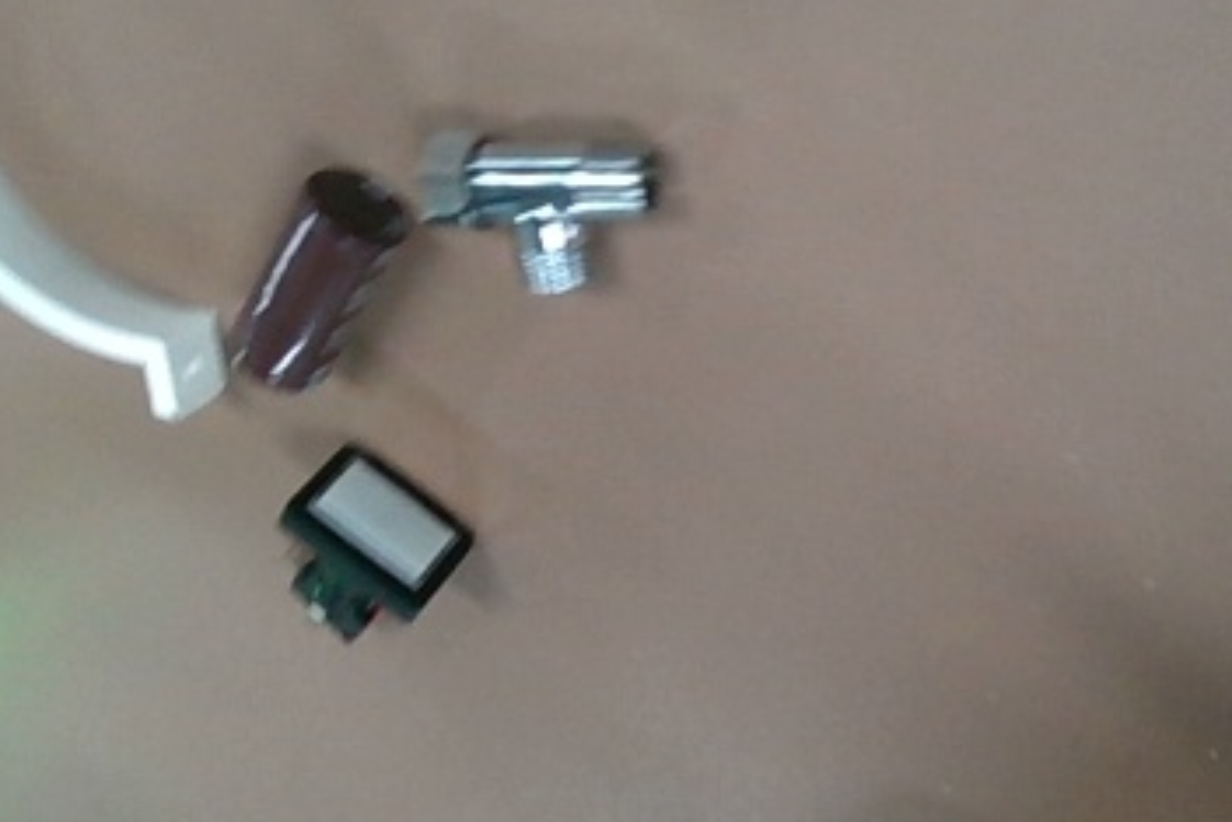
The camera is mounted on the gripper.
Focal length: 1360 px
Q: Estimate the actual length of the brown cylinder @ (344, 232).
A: about 64 mm
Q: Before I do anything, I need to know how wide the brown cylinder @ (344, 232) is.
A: about 26 mm
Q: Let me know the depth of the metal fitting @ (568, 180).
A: about 329 mm
